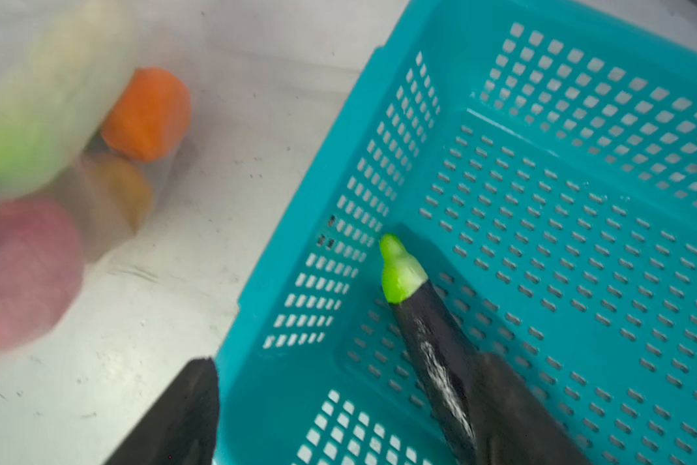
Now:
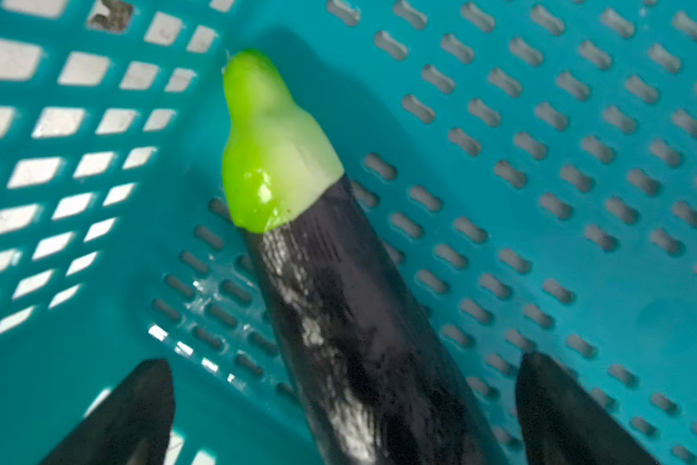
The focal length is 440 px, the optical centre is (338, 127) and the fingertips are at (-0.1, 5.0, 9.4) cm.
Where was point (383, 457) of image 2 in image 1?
[451, 388]
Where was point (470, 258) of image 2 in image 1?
[492, 319]
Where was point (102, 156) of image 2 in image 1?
[330, 282]
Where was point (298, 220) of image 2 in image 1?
[411, 296]
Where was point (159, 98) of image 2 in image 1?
[350, 262]
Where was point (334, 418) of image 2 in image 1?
[431, 373]
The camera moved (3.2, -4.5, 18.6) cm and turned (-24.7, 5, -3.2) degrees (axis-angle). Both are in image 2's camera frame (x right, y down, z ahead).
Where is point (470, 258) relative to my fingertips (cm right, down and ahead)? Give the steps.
Same point in image 1: (492, 319)
Lens distortion: small, but non-square pixels can throw off triangulation
Depth by eye ≈ 12.7 cm
Right of the camera ≈ 3.8 cm
Down from the camera ≈ 3.5 cm
From the fingertips = (right, down, depth) - fingertips = (3.8, 3.5, 12.7) - (-0.1, 5.0, 9.4) = (3.9, -1.5, 3.3) cm
Between the fingers? no
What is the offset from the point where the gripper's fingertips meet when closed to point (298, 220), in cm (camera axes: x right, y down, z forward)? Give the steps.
Same point in image 1: (411, 296)
Lens distortion: small, but non-square pixels can throw off triangulation
Depth by eye ≈ 9.7 cm
Right of the camera = (x - centre x) · depth / focal length = (298 - 338) · 9.7 / 440 = -0.9 cm
Down from the camera = (y - centre y) · depth / focal length = (220 - 127) · 9.7 / 440 = 2.1 cm
From the fingertips = (right, down, depth) - fingertips = (-0.9, 2.1, 9.7) - (-0.1, 5.0, 9.4) = (-0.8, -2.9, 0.3) cm
Between the fingers? no
